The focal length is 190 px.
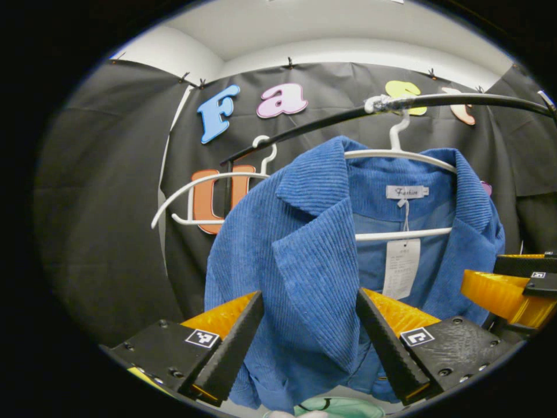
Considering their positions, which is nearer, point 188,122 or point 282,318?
point 282,318

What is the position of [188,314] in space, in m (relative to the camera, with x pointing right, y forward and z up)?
(-0.478, 0.703, -0.580)

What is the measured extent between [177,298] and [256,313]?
34.33 inches

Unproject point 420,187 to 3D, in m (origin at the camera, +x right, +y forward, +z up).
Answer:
(0.150, 0.154, 0.027)

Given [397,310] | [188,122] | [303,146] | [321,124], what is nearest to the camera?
[397,310]

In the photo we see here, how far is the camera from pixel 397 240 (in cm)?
15.8

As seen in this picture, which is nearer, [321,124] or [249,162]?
[321,124]

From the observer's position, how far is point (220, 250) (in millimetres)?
172

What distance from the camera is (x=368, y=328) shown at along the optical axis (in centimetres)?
8.6

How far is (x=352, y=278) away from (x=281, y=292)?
62 millimetres

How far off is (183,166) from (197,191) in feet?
0.55

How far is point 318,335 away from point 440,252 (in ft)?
0.56

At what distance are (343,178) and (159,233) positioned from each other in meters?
0.85

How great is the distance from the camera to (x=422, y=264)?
0.15 meters

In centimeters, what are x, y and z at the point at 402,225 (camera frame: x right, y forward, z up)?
(12.9, 16.2, -2.0)

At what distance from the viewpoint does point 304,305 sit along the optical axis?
4.34 inches

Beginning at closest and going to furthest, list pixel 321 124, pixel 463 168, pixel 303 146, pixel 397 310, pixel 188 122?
pixel 397 310
pixel 463 168
pixel 321 124
pixel 303 146
pixel 188 122

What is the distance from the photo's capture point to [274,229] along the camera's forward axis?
0.16 m

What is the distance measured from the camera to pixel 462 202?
0.12m

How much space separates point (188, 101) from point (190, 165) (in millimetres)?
503

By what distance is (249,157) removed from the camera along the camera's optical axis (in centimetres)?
69.7

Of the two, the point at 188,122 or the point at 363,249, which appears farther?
the point at 188,122

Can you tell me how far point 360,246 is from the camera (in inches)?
6.61
